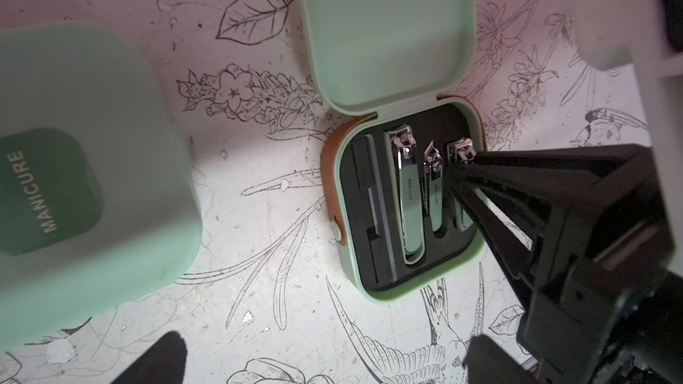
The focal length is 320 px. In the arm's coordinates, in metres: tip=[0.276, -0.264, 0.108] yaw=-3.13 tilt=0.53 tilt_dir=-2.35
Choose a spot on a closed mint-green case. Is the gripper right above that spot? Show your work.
Closed mint-green case: at (27, 188)
Spot straight below the gripper: (263, 248)
Offset right in the picture ≈ -0.093 m
Offset up in the picture ≈ 0.042 m
Picture right, in the arm's axes = (cos(yaw), sin(yaw)) = (cos(-3.13), sin(-3.13)) = (-1.000, -0.012)
Picture up, in the arm's axes = (-sin(yaw), cos(yaw)) = (0.012, -1.000)
Move = offset right × picture right + offset up × picture up = -0.093 × (-1.000, -0.012) + 0.042 × (0.012, -1.000) = (0.094, -0.041) m
Goal = tip + move = (0.276, -0.264) + (0.094, -0.041) = (0.370, -0.305) m
Distance to move = √(0.094² + (-0.041)²) = 0.103 m
Lined up (within 0.02 m)? 0.103 ≥ 0.02, so no
